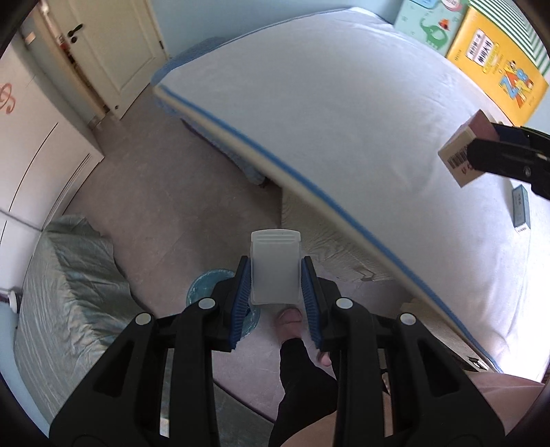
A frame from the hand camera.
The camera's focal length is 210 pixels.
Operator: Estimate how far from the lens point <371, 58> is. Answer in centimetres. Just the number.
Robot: 28.1
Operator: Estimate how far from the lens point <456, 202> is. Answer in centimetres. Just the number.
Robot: 18.9
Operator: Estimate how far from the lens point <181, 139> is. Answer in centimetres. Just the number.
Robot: 111.1
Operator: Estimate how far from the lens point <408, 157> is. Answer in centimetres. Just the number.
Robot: 20.6
